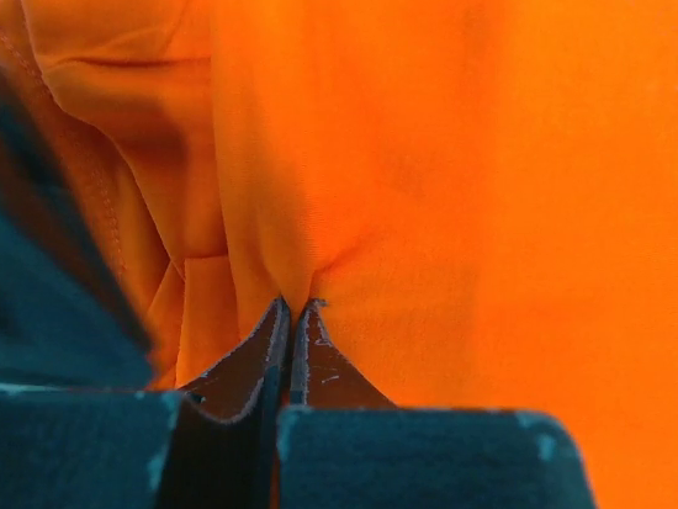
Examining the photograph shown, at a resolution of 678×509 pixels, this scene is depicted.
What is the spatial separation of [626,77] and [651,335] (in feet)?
0.267

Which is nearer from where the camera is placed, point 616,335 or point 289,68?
point 289,68

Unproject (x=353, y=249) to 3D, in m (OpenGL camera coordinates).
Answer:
(0.004, 0.002, -0.148)

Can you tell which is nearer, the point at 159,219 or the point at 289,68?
the point at 289,68

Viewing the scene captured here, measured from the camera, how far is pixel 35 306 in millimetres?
102

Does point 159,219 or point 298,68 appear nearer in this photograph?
point 298,68

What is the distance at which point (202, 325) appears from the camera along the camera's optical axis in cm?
16.1

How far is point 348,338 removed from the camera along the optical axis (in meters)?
0.149

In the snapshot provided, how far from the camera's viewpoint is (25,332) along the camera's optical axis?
0.342 feet

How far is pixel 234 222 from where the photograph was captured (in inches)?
5.69

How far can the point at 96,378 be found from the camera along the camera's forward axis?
0.395 feet

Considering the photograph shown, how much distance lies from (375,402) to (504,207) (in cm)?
9.4

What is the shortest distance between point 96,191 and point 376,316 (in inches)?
4.12

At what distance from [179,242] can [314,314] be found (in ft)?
0.193

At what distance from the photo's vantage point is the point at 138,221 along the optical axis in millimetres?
167

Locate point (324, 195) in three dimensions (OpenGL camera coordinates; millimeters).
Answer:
(-4, 17, -140)

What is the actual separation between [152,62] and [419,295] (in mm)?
109

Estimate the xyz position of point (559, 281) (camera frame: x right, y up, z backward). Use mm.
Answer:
(69, -9, -155)

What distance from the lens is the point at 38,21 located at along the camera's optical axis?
13.6 centimetres

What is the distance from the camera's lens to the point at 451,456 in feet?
0.104

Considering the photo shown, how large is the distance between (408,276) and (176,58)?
98 mm
